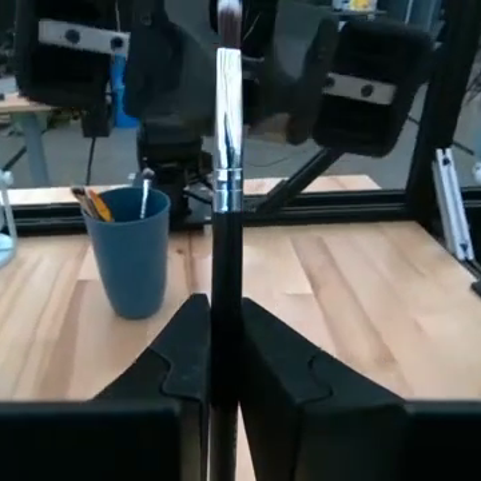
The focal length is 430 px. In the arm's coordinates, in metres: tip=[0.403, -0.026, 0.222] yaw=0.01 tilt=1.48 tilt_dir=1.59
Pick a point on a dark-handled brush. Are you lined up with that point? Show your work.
Dark-handled brush: at (223, 201)
Going straight down, the gripper lands at: (222, 319)
Error right in the image ≈ 0.000 m
Error up in the image ≈ -0.003 m
Image right, in the arm's axes = (cos(yaw), sin(yaw)) = (cos(0.01), sin(0.01)) = (1.000, 0.010)
Image up, in the arm's axes = (-sin(yaw), cos(yaw)) = (-0.010, 1.000)
Move = error right × image right + error up × image up = 0.000 × (1.000, 0.010) + (-0.003) × (-0.010, 1.000) = (0.000, -0.003) m
Goal = tip + move = (0.403, -0.026) + (0.000, -0.003) = (0.403, -0.029) m
Distance to move = √(0.000² + (-0.003)²) = 0.003 m
Lined up (within 0.02 m)? 0.003 < 0.02, so yes
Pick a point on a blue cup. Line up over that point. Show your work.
Blue cup: at (130, 254)
Going straight down, the gripper lands at: (222, 319)
Error right in the image ≈ -0.064 m
Error up in the image ≈ 0.273 m
Image right, in the arm's axes = (cos(yaw), sin(yaw)) = (cos(0.01), sin(0.01)) = (1.000, 0.010)
Image up, in the arm's axes = (-sin(yaw), cos(yaw)) = (-0.010, 1.000)
Move = error right × image right + error up × image up = -0.064 × (1.000, 0.010) + 0.273 × (-0.010, 1.000) = (-0.067, 0.272) m
Goal = tip + move = (0.403, -0.026) + (-0.067, 0.272) = (0.336, 0.246) m
Distance to move = √((-0.067)² + 0.272²) = 0.280 m
Lined up before the move (within 0.02 m)? 0.280 ≥ 0.02, so no
